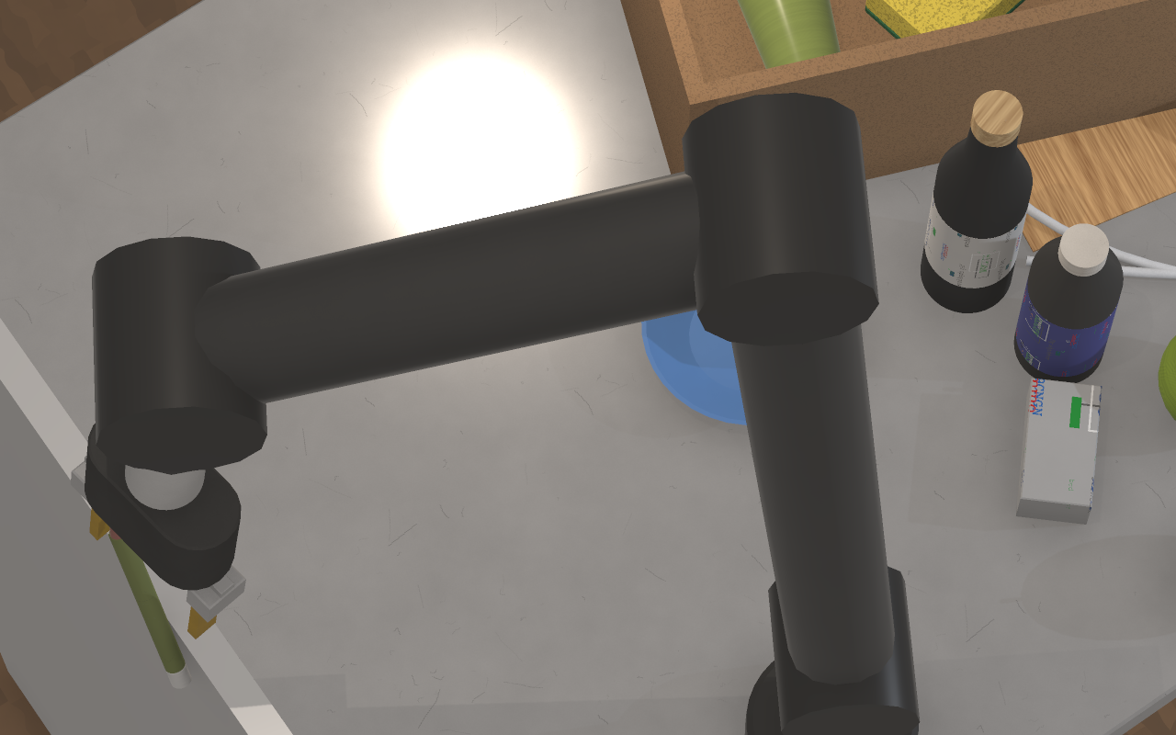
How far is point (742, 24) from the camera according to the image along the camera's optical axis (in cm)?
273.7

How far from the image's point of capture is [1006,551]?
2594 mm

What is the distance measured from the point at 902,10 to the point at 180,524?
0.812 metres

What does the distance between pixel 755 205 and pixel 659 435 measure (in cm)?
83.3

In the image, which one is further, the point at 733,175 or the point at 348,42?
the point at 348,42

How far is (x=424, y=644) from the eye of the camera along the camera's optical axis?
2.570 m

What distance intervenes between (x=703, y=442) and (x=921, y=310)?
17.0cm

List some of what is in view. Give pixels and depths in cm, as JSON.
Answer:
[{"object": "box", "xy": [1058, 451], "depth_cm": 258.5}]

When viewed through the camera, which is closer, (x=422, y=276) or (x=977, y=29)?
(x=422, y=276)

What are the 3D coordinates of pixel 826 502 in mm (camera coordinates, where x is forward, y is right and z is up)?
(2084, 122, -69)

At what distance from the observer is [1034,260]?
2554 mm

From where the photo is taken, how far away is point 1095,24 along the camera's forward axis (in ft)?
8.422

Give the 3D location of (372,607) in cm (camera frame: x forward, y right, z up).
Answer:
(258.0, -13.6, -15.2)

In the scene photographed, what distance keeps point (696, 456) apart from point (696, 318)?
95 mm

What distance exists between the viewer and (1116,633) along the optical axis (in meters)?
2.572

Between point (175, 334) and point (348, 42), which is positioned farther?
point (348, 42)

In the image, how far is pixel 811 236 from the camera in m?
1.794

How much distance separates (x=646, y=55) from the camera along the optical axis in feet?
8.792
